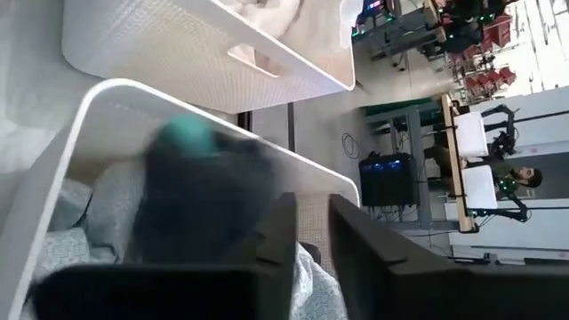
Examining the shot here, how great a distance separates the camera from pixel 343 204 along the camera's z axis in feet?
0.306

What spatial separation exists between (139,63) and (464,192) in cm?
273.1

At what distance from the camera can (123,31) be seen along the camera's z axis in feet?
0.819

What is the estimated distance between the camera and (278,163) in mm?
249

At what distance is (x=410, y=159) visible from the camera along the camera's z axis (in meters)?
2.736

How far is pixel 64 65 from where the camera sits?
0.319m

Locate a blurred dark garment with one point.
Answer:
[200, 209]

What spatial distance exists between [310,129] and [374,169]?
88.5cm

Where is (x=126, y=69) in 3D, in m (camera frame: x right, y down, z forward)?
(-0.179, -0.103, 0.324)

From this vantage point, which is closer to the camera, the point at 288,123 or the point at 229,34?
the point at 229,34

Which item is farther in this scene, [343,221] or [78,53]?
[78,53]

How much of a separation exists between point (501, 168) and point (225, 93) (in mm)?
3022

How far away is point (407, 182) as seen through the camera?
8.864 ft

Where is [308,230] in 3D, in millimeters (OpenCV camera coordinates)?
(30, 86, 360)

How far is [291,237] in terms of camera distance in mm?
76

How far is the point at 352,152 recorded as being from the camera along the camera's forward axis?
2964 mm

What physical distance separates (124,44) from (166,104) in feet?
0.495

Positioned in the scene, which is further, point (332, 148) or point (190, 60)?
point (332, 148)
